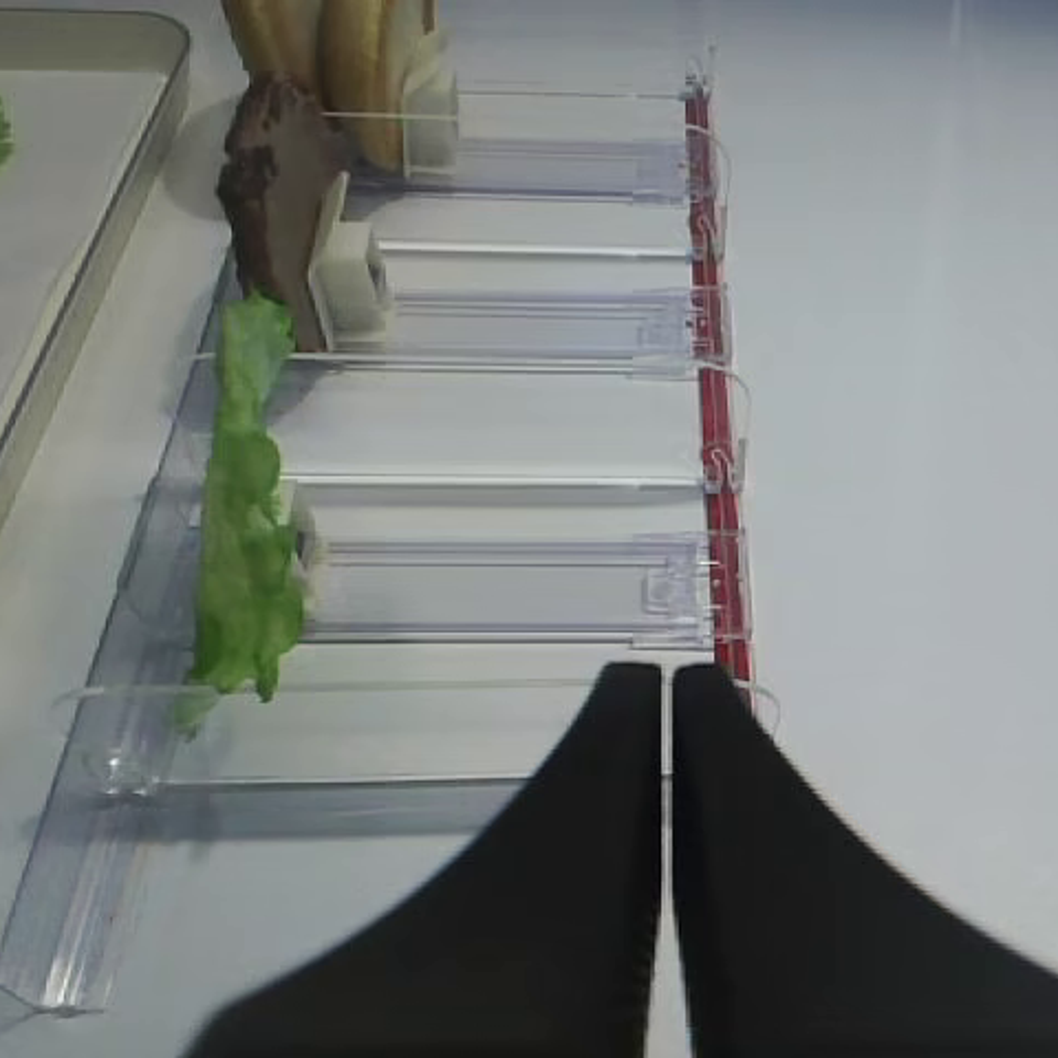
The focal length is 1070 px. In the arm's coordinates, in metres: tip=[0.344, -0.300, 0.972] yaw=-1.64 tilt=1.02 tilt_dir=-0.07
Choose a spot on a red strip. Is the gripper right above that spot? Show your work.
Red strip: pixel (717, 461)
Going straight down, the gripper lands at: (664, 1030)
Gap right in the picture ~ 0.018 m
Gap up in the picture ~ 0.181 m
Picture right, in the arm's axes = (cos(yaw), sin(yaw)) = (cos(-1.64), sin(-1.64)) = (-0.069, -0.998)
Picture up, in the arm's axes = (-sin(yaw), cos(yaw)) = (0.998, -0.069)
Move = gap right * picture right + gap up * picture up = 0.018 * (-0.069, -0.998) + 0.181 * (0.998, -0.069) = (0.179, -0.030) m
Target = tip + move = (0.344, -0.300) + (0.179, -0.030) = (0.523, -0.330) m
Distance to move = sqrt(0.179**2 + (-0.030)**2) = 0.181 m
Lined up (within 0.02 m)? 0.181 >= 0.02, so no
